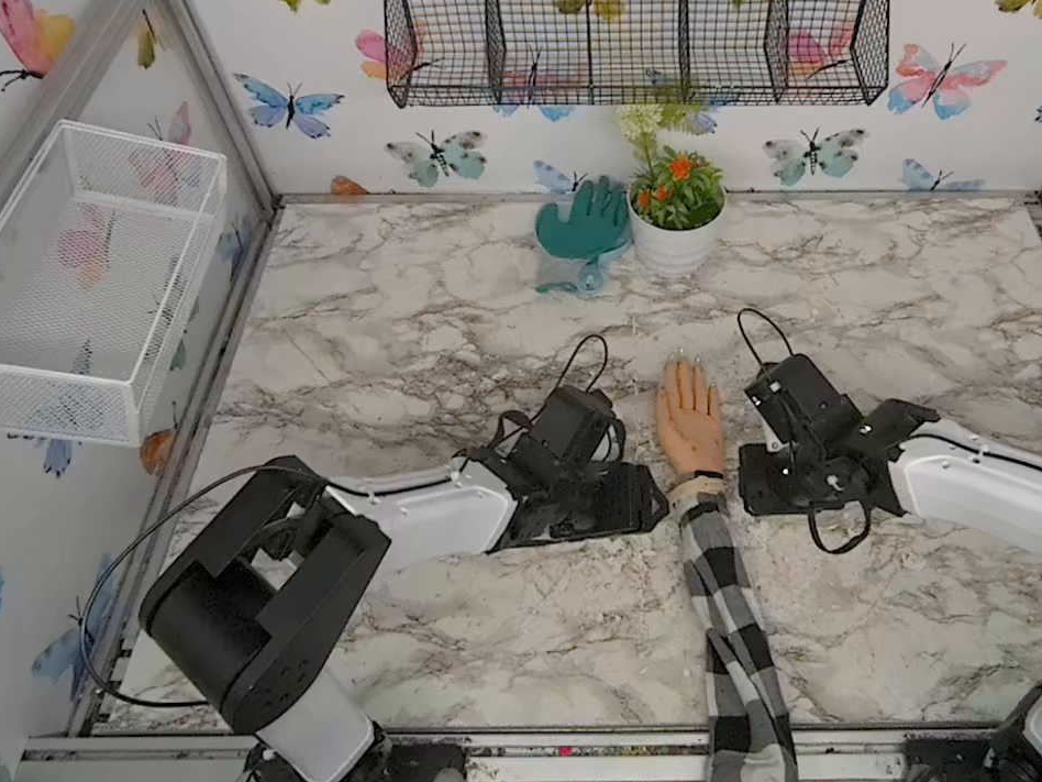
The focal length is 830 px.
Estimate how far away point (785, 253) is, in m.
1.17
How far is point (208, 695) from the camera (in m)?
0.45
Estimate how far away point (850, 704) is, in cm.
80.6
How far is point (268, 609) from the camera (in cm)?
45.7
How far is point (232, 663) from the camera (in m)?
0.45
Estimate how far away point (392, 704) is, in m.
0.81
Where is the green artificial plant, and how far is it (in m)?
(678, 190), 1.001 m
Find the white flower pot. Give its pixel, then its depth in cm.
(668, 253), 109.8 cm
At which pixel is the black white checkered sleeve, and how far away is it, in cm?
(751, 768), 71.0 cm
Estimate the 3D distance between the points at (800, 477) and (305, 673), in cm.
42.9
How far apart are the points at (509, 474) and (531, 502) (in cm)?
3.3
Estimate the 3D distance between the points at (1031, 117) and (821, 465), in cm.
75.8
